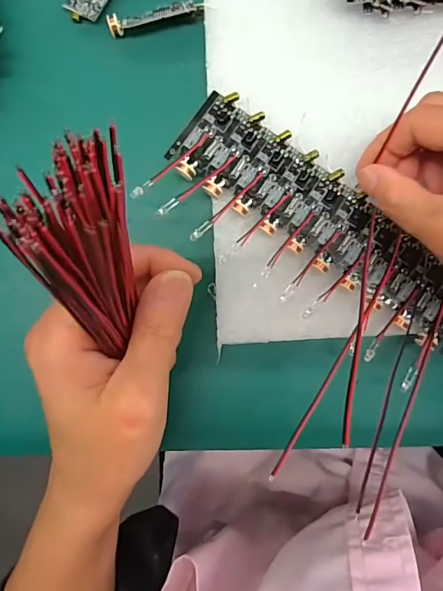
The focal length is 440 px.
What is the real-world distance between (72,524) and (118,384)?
0.067 metres

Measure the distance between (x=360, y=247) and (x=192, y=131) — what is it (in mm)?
98

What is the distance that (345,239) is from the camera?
0.207 meters

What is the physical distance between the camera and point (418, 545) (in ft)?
0.826

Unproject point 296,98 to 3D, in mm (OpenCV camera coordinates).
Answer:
(37, -97, 207)

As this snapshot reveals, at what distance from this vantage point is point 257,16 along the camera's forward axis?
0.671 ft

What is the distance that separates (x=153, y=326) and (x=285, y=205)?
0.294 feet

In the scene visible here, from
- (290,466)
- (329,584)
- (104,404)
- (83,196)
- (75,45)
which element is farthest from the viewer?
(290,466)

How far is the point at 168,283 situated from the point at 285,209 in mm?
77

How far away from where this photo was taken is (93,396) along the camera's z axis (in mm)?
160

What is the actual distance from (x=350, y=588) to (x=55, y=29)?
0.289 m

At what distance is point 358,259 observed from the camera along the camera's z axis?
20.6 centimetres

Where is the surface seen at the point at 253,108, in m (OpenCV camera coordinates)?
(0.016, -0.091, 0.206)

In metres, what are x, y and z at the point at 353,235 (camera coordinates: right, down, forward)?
(0.064, -0.029, 0.207)

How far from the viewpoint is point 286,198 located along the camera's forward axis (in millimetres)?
206

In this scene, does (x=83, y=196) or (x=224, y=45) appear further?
(x=224, y=45)

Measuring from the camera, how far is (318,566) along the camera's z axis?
0.200 meters

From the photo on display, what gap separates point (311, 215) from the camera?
20.6 cm

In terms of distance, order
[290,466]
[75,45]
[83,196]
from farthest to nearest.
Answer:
[290,466] > [75,45] > [83,196]

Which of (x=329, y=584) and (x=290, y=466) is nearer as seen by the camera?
(x=329, y=584)

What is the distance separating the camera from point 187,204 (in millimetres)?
226

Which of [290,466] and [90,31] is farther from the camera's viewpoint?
[290,466]
